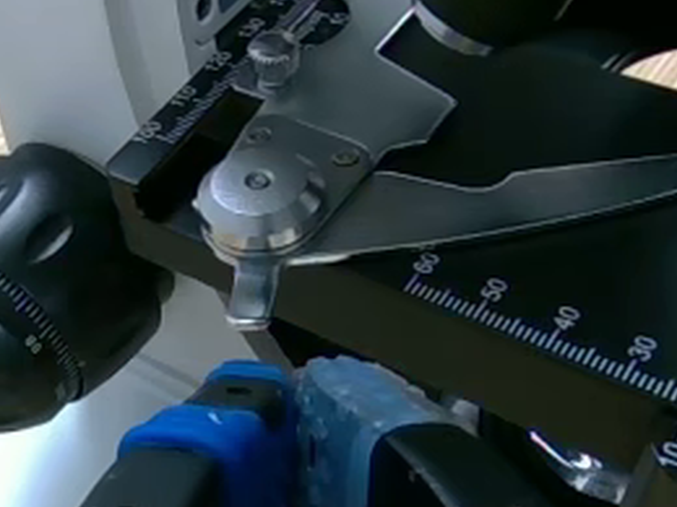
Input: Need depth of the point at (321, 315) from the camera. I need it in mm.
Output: Estimated at 147 mm.
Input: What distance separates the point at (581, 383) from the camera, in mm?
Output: Looks like 129 mm.
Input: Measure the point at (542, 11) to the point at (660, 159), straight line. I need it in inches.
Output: approx 1.1 in
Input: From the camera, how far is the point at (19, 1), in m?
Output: 0.199 m, roughly.
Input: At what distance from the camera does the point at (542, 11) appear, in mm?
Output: 140 mm, roughly.
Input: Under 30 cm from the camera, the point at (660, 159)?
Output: Yes
